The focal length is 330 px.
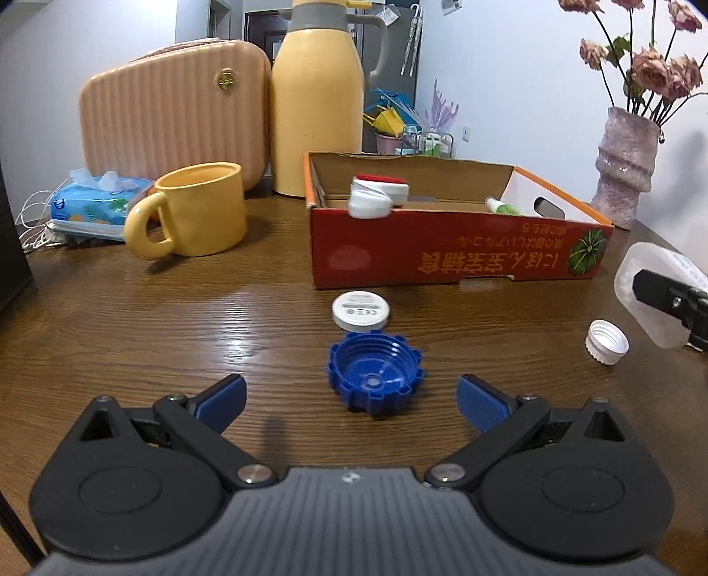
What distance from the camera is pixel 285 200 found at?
450 mm

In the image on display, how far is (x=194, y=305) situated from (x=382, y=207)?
168 mm

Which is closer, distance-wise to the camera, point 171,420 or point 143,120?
point 171,420

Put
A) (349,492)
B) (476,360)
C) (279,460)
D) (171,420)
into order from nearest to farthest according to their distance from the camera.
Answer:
(349,492) → (171,420) → (279,460) → (476,360)

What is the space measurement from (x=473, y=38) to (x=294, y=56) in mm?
1719

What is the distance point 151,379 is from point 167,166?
352mm

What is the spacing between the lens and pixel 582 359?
0.212 m

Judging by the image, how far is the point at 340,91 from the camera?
0.390 meters

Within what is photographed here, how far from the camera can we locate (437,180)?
456 mm

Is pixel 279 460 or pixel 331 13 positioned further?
pixel 331 13

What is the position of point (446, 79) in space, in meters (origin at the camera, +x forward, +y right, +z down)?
(1.855, 0.646, -1.484)

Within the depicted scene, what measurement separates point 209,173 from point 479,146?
5.260 ft

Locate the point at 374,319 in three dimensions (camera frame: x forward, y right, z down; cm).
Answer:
(23.1, 1.5, 1.7)

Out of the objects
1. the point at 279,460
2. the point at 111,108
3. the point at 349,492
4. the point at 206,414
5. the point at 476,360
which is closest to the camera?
the point at 349,492

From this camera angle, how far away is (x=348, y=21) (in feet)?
1.175

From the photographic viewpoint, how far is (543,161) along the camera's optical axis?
41.15 inches

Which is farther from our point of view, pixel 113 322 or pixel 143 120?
pixel 143 120

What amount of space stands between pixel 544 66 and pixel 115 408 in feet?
4.853

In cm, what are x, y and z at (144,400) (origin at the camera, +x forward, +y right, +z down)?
(16.9, -12.9, 6.5)

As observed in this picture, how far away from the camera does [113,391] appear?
0.169m

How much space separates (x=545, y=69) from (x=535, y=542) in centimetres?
144.5

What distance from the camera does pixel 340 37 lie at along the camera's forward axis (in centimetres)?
35.5

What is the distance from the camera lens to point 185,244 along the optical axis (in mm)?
303
